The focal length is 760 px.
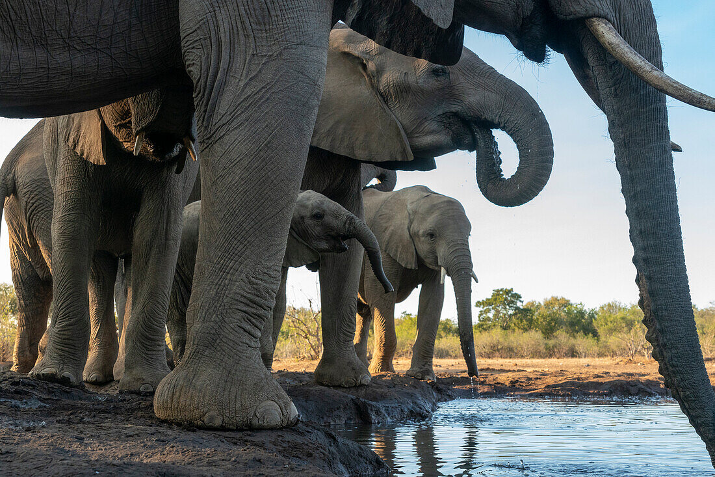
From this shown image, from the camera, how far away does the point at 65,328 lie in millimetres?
4086

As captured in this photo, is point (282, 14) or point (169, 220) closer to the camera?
point (282, 14)

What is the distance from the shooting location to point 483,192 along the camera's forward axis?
4.84m

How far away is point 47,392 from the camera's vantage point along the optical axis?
3.54 meters

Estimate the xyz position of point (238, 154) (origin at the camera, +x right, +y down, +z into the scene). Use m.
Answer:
(-0.44, -0.31, 2.80)

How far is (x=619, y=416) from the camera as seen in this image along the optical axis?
556 cm

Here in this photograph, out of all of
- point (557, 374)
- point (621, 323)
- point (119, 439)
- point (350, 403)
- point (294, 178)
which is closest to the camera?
point (119, 439)

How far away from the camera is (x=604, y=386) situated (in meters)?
7.96

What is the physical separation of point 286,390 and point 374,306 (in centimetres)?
417

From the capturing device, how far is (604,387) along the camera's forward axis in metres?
7.91

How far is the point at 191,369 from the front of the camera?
108 inches

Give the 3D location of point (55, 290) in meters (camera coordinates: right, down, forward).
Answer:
(-1.65, 0.28, 4.13)

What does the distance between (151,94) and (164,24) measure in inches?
25.2

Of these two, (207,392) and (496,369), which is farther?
(496,369)

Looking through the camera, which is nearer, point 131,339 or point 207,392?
point 207,392

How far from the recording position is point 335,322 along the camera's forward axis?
5.61 metres

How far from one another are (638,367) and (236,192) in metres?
10.7

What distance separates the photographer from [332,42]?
6.02m

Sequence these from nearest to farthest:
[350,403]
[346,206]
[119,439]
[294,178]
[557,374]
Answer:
[119,439], [294,178], [350,403], [346,206], [557,374]

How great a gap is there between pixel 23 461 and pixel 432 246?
6.56m

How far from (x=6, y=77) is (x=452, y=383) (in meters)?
6.24

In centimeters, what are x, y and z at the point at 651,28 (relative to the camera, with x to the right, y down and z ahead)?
(134, -96, 345)

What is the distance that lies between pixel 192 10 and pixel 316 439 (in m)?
1.69
